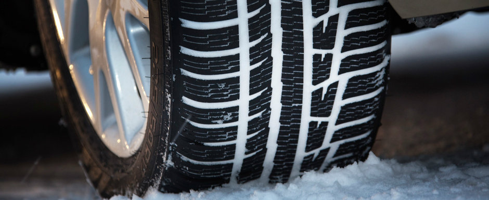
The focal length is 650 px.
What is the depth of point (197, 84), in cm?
56.3
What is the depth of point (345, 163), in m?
0.66
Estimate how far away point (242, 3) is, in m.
0.54
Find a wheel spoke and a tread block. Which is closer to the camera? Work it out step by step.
Wheel spoke: pixel (122, 85), depth ≈ 71.6 cm
Tread block: pixel (210, 39), depth ≈ 54.7 cm
Depths: 54.7 < 71.6
Closer: tread block
